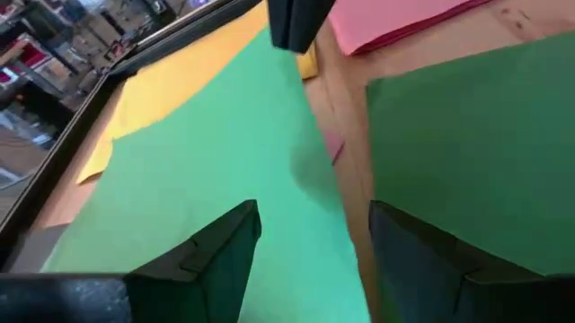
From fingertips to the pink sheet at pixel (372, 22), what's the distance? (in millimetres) 217 millimetres
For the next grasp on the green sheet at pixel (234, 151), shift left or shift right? left
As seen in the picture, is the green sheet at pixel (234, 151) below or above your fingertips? above
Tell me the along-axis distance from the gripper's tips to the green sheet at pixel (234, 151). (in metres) 0.133 metres
